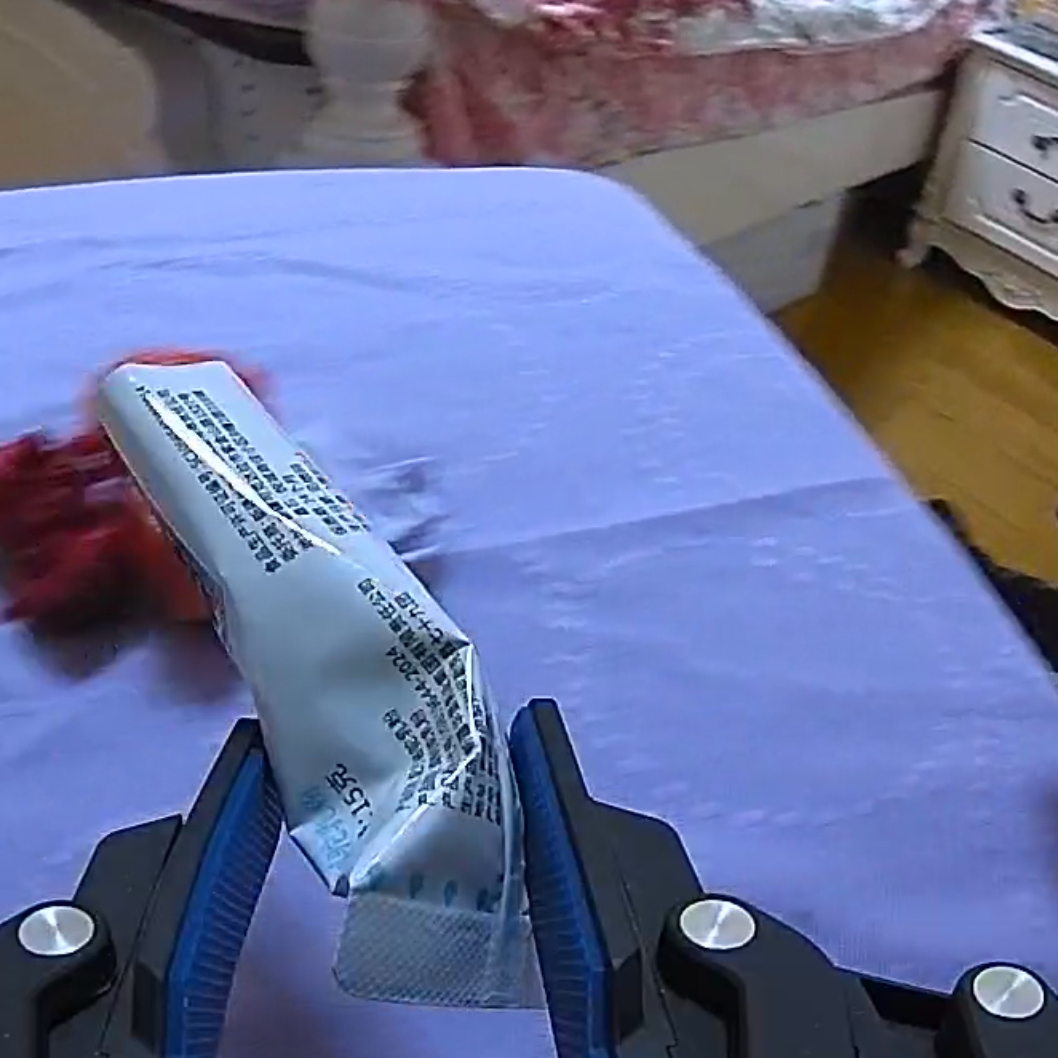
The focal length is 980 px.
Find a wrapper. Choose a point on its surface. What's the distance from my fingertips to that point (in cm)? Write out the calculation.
Where the fingertips would meet: pixel (384, 759), depth: about 13.1 cm
Wrapper: pixel (317, 612), depth: about 11.0 cm
Ahead = object depth - fingertip depth = 11.0 - 13.1 = -2.1 cm
Right of the fingertips: about -0.7 cm
Down from the fingertips: about -2.3 cm
Total distance = sqrt(ahead^2 + right^2 + down^2) = sqrt((-2.1)^2 + (-0.7)^2 + (-2.3)^2) = 3.2 cm
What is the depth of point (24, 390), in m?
0.293
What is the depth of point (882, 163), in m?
1.607
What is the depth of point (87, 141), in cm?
102.1
